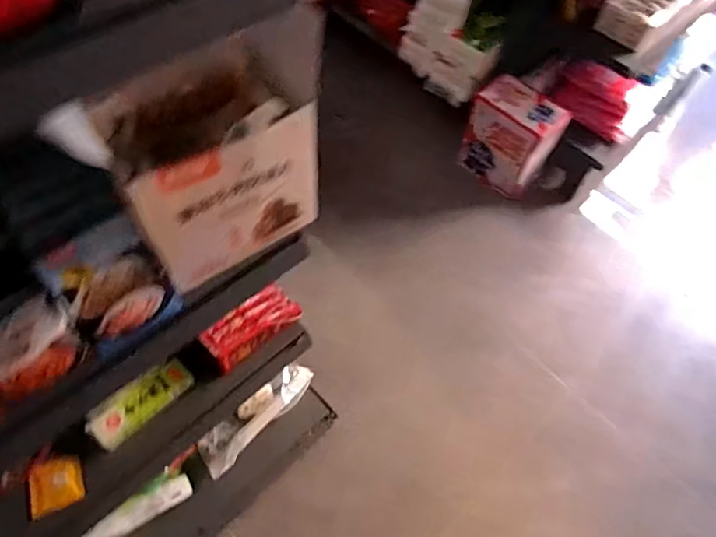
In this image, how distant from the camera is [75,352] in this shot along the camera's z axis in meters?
0.47

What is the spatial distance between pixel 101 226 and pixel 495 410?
46.61 inches

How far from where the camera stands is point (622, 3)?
121.0 cm

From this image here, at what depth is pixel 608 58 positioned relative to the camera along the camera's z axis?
1298 millimetres

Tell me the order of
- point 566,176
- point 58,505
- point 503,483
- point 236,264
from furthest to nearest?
point 566,176, point 503,483, point 58,505, point 236,264

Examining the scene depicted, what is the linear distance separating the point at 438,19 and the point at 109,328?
1226 millimetres

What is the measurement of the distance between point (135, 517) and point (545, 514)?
2.697 ft

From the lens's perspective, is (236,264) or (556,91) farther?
(556,91)

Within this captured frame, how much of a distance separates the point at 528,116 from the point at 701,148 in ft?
5.32

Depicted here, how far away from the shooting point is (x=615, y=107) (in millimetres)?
1373

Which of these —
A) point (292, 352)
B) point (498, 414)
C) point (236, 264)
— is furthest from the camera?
point (498, 414)

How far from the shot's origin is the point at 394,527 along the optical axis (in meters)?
1.20

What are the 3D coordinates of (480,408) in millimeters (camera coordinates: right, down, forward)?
(331, 377, 1400)

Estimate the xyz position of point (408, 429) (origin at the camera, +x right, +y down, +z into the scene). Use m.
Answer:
(0.140, 0.442, 1.422)

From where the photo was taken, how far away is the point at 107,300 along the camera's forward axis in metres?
0.47

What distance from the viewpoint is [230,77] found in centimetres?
50.9

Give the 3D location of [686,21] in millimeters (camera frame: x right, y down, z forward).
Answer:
(811, -611, 1284)

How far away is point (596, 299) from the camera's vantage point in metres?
1.43

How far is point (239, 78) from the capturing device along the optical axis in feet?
1.69

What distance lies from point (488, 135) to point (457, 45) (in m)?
0.25

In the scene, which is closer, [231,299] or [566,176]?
[231,299]

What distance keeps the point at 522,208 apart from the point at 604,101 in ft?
1.20

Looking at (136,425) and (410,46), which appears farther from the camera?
(410,46)
